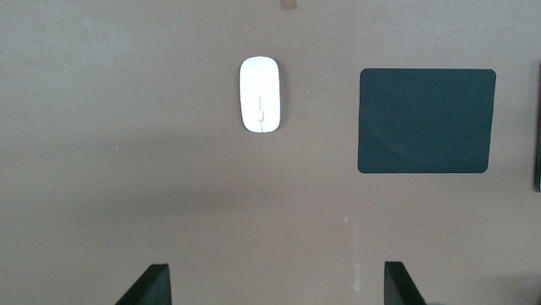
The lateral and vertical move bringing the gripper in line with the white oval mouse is 2.2 inches left and 4.3 inches up.
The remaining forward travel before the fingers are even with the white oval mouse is 15.1 inches.
